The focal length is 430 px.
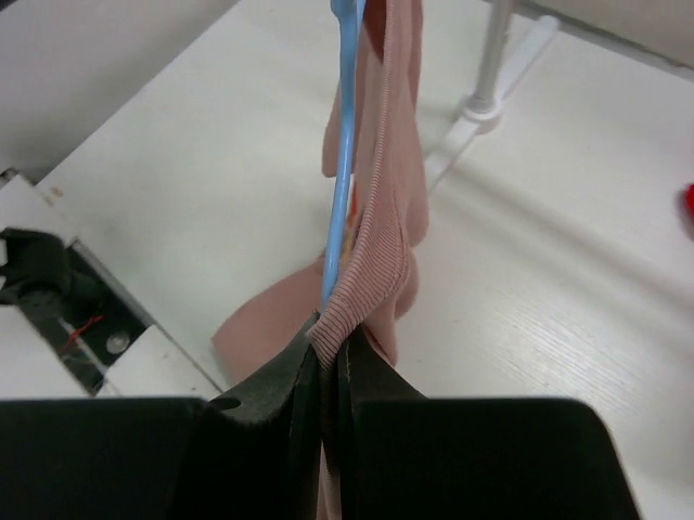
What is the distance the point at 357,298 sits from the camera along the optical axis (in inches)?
4.76

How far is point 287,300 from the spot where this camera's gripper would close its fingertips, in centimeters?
37.9

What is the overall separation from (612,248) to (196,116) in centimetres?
63.4

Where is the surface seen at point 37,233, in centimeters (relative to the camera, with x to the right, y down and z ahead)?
(-36.4, -3.5, 49.5)

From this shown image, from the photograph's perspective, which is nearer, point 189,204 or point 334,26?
point 189,204

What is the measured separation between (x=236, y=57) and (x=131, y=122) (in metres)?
0.211

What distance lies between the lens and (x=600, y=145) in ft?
1.815

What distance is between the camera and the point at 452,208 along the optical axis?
1.825 ft

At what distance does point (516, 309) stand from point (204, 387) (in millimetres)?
386

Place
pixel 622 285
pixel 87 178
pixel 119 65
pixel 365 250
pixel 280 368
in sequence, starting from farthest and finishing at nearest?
pixel 119 65, pixel 87 178, pixel 622 285, pixel 365 250, pixel 280 368

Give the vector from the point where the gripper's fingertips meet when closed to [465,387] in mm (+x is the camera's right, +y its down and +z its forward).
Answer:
(134, 118, 324)

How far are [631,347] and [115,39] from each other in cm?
88.2

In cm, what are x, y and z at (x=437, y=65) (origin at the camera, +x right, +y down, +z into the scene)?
(13.5, -30.1, 64.9)

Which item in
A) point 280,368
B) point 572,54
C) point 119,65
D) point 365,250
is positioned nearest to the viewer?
point 280,368

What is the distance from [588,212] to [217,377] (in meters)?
0.499

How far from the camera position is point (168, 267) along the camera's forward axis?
1.965 ft

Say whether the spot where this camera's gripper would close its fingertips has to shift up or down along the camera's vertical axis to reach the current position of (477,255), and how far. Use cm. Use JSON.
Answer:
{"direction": "up", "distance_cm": 2.9}

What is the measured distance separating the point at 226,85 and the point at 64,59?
0.256m

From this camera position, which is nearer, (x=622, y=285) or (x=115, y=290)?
(x=622, y=285)

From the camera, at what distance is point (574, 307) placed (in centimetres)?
48.4

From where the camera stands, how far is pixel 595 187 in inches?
20.98

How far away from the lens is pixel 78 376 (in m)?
0.563

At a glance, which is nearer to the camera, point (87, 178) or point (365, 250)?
point (365, 250)

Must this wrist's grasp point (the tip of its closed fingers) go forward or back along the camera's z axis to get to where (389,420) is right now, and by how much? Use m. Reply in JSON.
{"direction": "back", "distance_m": 0.117}

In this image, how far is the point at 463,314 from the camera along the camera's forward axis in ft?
1.653

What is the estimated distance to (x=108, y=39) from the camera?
71.0 centimetres

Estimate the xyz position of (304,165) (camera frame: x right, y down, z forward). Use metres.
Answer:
(-0.065, -0.142, 0.623)
